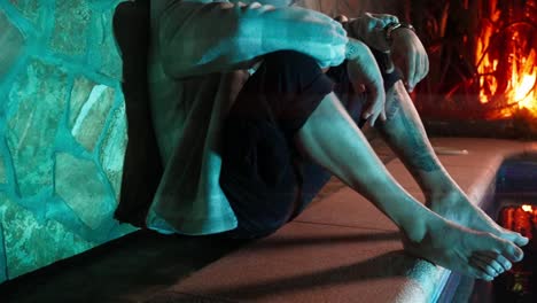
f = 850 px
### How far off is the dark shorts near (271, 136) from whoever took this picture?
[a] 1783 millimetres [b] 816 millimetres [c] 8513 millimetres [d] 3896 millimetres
[a] 1783 millimetres

